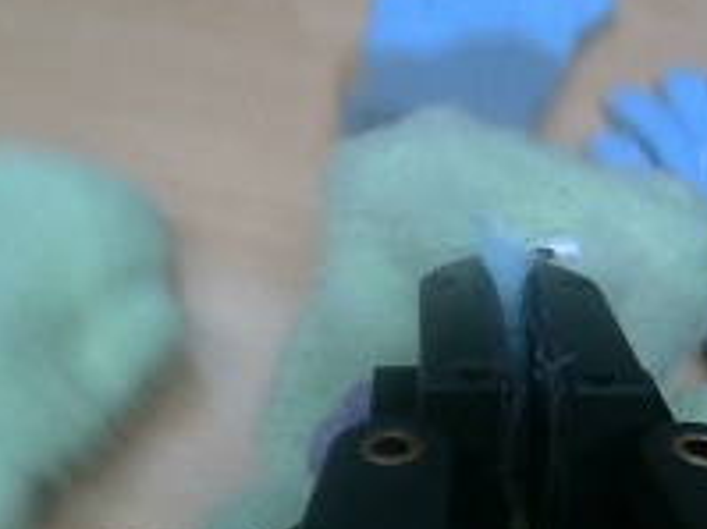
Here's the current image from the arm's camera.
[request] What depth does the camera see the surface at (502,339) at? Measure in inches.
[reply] I'd estimate 3.4 in.
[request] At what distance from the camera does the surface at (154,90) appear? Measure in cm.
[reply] Approximately 26.7 cm.
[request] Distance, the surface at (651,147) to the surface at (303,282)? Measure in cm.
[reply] Estimated: 11.9 cm.
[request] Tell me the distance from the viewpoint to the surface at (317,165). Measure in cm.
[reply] Estimated at 24.5 cm.
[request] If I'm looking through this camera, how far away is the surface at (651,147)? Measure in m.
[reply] Around 0.240 m.
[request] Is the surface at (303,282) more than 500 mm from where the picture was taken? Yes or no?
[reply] No.
